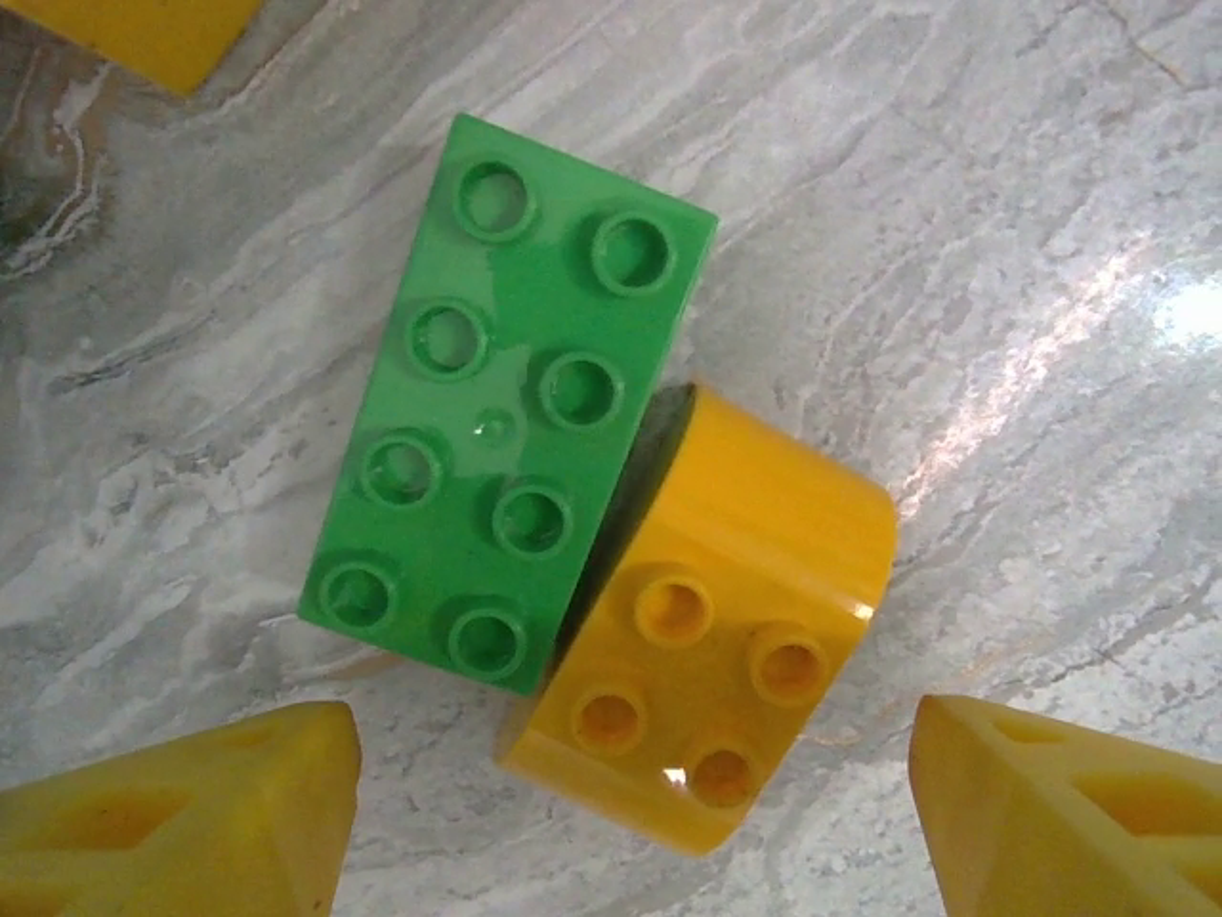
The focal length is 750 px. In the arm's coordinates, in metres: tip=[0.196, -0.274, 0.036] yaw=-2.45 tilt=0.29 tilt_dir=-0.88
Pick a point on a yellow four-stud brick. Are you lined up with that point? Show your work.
Yellow four-stud brick: at (707, 661)
Where the gripper would land: (630, 740)
Offset right in the image ≈ 0.009 m
Offset up in the image ≈ 0.009 m
Image right, in the arm's axes = (cos(yaw), sin(yaw)) = (cos(-2.45), sin(-2.45)) = (-0.770, -0.638)
Image up, in the arm's axes = (-sin(yaw), cos(yaw)) = (0.638, -0.770)
Move = offset right × image right + offset up × image up = 0.009 × (-0.770, -0.638) + 0.009 × (0.638, -0.770) = (-0.001, -0.013) m
New position = tip + move = (0.196, -0.274) + (-0.001, -0.013) = (0.195, -0.287) m
Length of the move = √((-0.001)² + (-0.013)²) = 0.013 m
Lined up (within 0.02 m)? 0.013 < 0.02, so yes
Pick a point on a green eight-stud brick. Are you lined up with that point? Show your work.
Green eight-stud brick: at (508, 402)
Where the gripper would land: (630, 740)
Offset right in the image ≈ -0.014 m
Offset up in the image ≈ 0.041 m
Image right, in the arm's axes = (cos(yaw), sin(yaw)) = (cos(-2.45), sin(-2.45)) = (-0.770, -0.638)
Image up, in the arm's axes = (-sin(yaw), cos(yaw)) = (0.638, -0.770)
Move = offset right × image right + offset up × image up = -0.014 × (-0.770, -0.638) + 0.041 × (0.638, -0.770) = (0.037, -0.023) m
New position = tip + move = (0.196, -0.274) + (0.037, -0.023) = (0.233, -0.297) m
Length of the move = √(0.037² + (-0.023)²) = 0.044 m
Lined up (within 0.02 m)? 0.044 ≥ 0.02, so no
